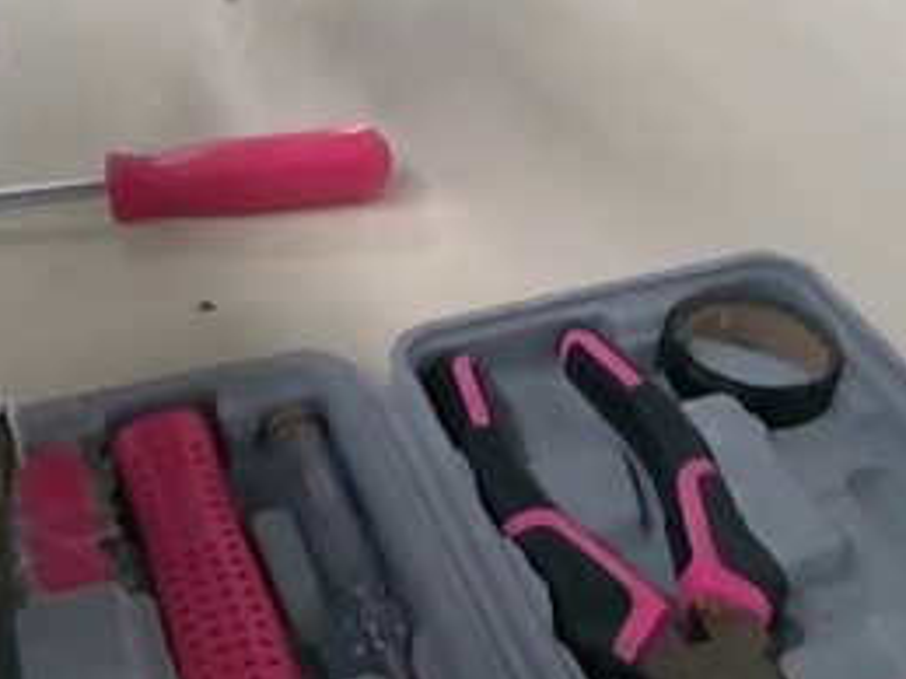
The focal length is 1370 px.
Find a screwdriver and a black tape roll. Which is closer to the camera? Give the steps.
Screwdriver: pixel (306, 166), depth ≈ 42.1 cm
Black tape roll: pixel (711, 320), depth ≈ 35.2 cm
Depths: 35.2 < 42.1
Closer to the camera: black tape roll
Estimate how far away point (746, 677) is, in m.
0.263
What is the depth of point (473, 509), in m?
0.297
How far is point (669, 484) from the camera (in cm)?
30.4
